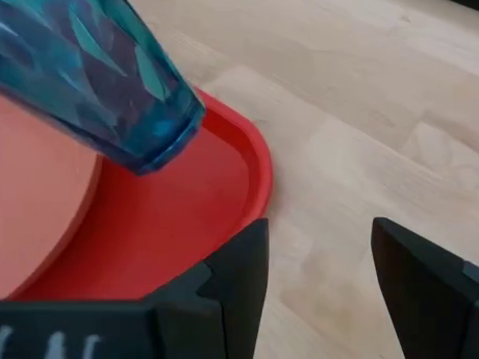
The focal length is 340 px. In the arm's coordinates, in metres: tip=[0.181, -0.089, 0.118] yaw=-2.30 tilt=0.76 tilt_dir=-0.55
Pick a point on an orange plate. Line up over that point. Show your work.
Orange plate: pixel (25, 171)
Where the gripper would land: (334, 271)
Gap right in the image ≈ -0.259 m
Gap up in the image ≈ 0.087 m
Image right, in the arm's axes = (cos(yaw), sin(yaw)) = (cos(-2.30), sin(-2.30)) = (-0.666, -0.746)
Image up, in the arm's axes = (-sin(yaw), cos(yaw)) = (0.746, -0.666)
Move = gap right × image right + gap up × image up = -0.259 × (-0.666, -0.746) + 0.087 × (0.746, -0.666) = (0.237, 0.135) m
Target = tip + move = (0.181, -0.089) + (0.237, 0.135) = (0.418, 0.046) m
Length of the move = √(0.237² + 0.135²) = 0.273 m
Lined up before the move (within 0.02 m)? 0.273 ≥ 0.02, so no
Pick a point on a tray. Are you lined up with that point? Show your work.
Tray: pixel (166, 214)
Where the gripper would land: (334, 271)
Gap right in the image ≈ -0.125 m
Gap up in the image ≈ 0.044 m
Image right, in the arm's axes = (cos(yaw), sin(yaw)) = (cos(-2.30), sin(-2.30)) = (-0.666, -0.746)
Image up, in the arm's axes = (-sin(yaw), cos(yaw)) = (0.746, -0.666)
Move = gap right × image right + gap up × image up = -0.125 × (-0.666, -0.746) + 0.044 × (0.746, -0.666) = (0.116, 0.064) m
Target = tip + move = (0.181, -0.089) + (0.116, 0.064) = (0.297, -0.025) m
Length of the move = √(0.116² + 0.064²) = 0.132 m
Lined up (within 0.02 m)? 0.132 ≥ 0.02, so no
